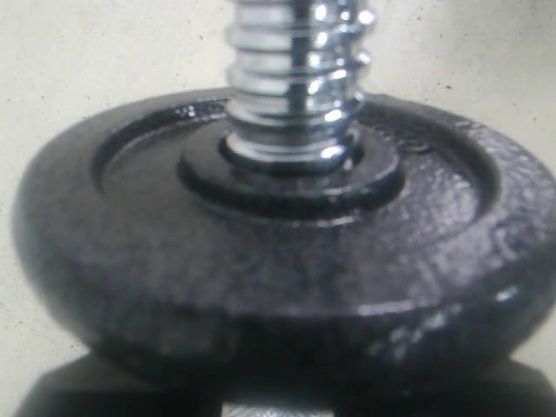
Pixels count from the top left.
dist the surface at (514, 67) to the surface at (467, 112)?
3.4 centimeters.
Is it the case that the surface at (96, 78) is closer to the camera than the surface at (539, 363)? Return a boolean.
False
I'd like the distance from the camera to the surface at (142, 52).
25.3 centimeters.
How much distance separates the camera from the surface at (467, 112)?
23.1 centimeters.
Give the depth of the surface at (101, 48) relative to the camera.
25.6 centimeters.
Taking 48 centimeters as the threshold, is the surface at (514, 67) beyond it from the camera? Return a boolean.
False
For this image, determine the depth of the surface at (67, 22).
26.0 centimeters.
